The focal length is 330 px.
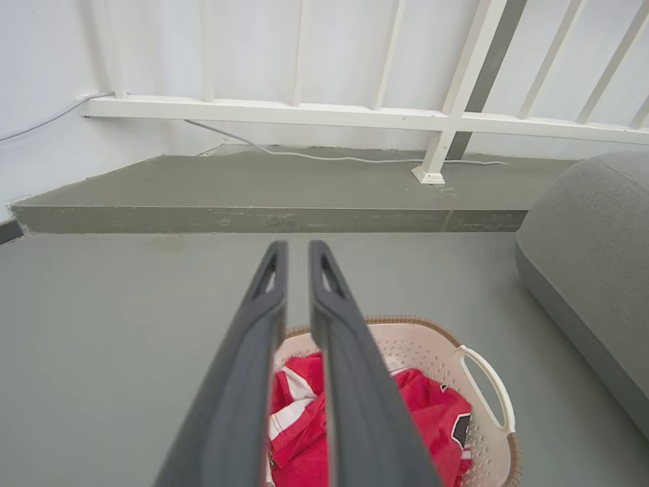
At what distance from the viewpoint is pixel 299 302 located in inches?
25.07

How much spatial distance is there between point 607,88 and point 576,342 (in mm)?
688

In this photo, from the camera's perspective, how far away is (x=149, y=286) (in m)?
0.622

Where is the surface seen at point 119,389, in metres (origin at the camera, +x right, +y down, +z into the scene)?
(-0.311, 0.225, 0.474)

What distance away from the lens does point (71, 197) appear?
67.3 centimetres

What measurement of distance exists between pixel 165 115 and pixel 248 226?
31.0 centimetres

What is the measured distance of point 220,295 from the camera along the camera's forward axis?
0.633 metres

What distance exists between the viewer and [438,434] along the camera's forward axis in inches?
16.33

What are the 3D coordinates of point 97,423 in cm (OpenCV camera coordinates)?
(-32.0, 25.8, 43.4)

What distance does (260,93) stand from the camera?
93.8 cm

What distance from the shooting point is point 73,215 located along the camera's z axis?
663 millimetres

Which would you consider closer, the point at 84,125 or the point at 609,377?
the point at 609,377

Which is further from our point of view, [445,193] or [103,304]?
[445,193]

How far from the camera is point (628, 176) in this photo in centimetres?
54.4

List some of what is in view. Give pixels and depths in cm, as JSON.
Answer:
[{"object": "basket", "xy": [436, 329], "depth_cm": 48.6}]

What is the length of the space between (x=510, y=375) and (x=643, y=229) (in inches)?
11.87

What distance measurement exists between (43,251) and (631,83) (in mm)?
1540
